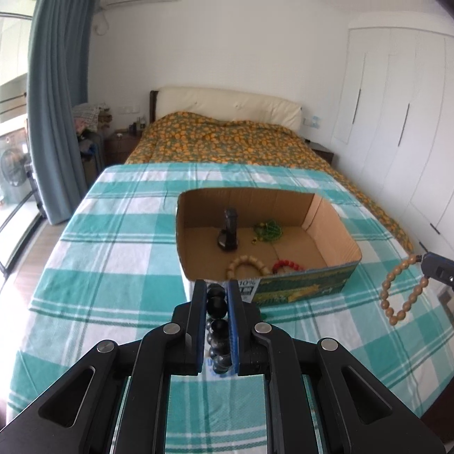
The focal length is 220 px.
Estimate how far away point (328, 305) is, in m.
0.318
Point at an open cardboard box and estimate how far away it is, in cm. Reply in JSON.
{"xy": [342, 227], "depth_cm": 35.5}
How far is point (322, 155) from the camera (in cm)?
233.4
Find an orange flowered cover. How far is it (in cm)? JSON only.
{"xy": [234, 140], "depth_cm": 193.0}
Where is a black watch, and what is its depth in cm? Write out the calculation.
Position in the image: (229, 231)
Edge pixels: (227, 208), (227, 251)
Span in the image = 251 - 208 = 43 px
True span: about 7.7 cm
Distance = focal length * true span / span in the image = 220 * 7.7 / 43 = 39.4 cm
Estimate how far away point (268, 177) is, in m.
0.693
